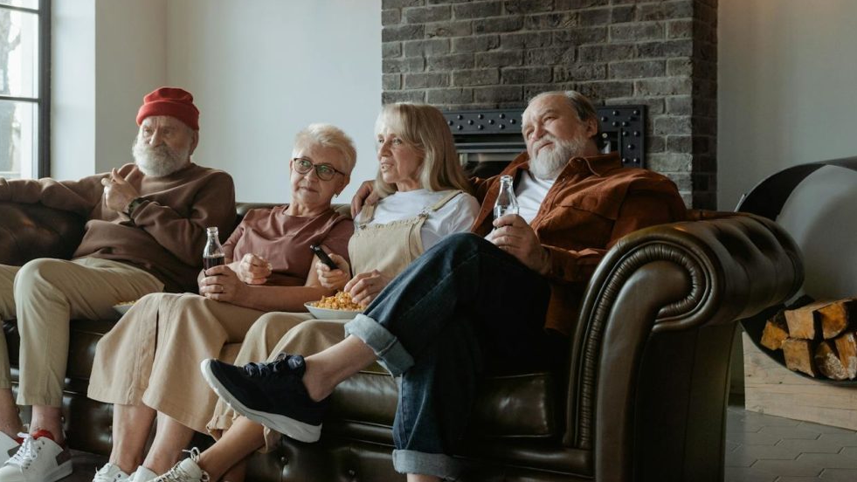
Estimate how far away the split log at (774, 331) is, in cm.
378.7
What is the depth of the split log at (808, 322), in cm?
368.6
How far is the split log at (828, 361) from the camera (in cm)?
361.7
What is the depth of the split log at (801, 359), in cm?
366.4
